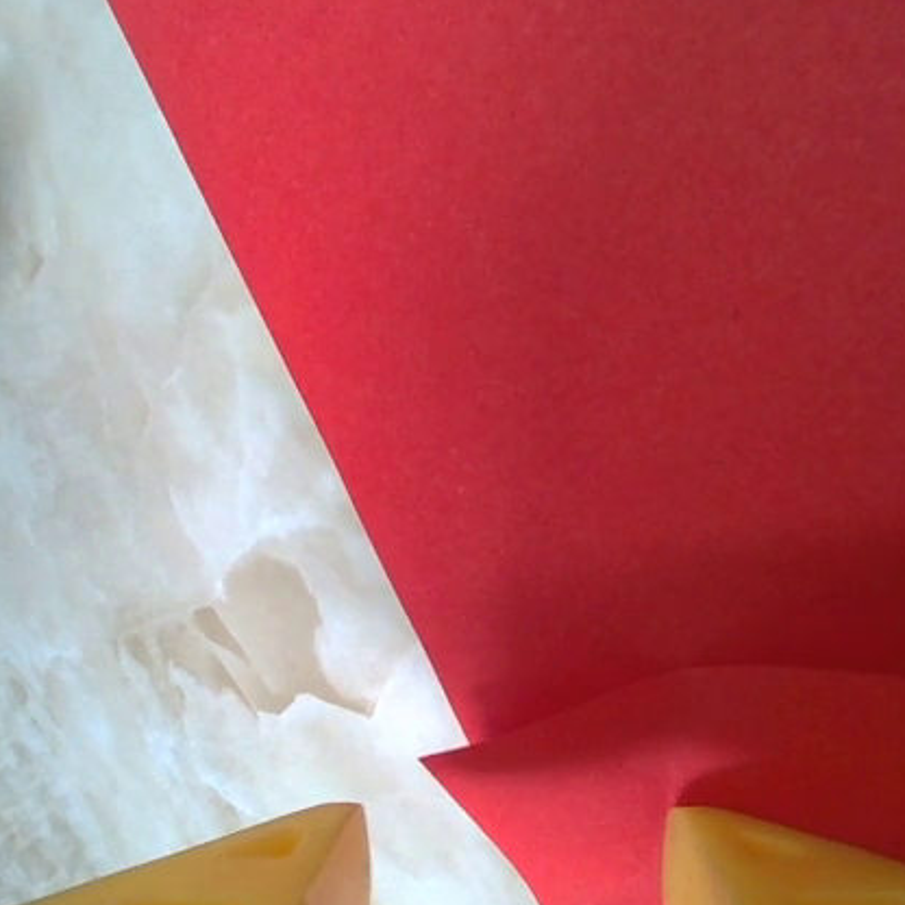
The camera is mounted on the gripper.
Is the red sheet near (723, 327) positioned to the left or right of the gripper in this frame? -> right
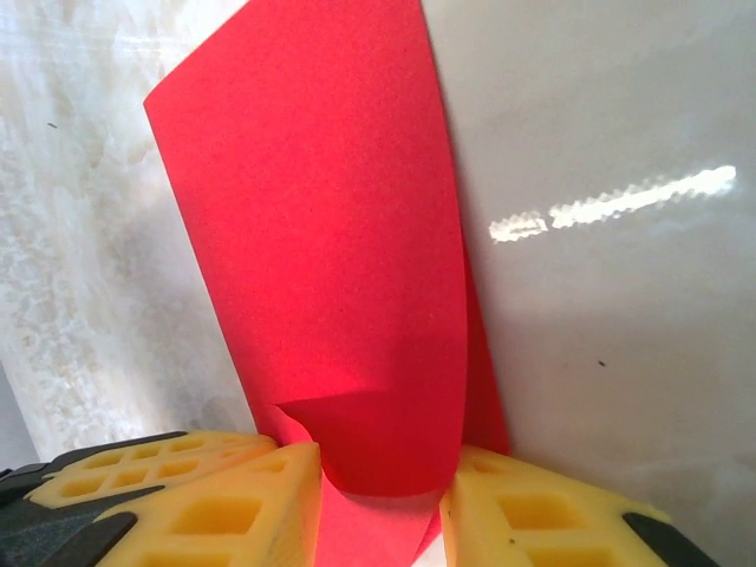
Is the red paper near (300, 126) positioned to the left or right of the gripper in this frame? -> left
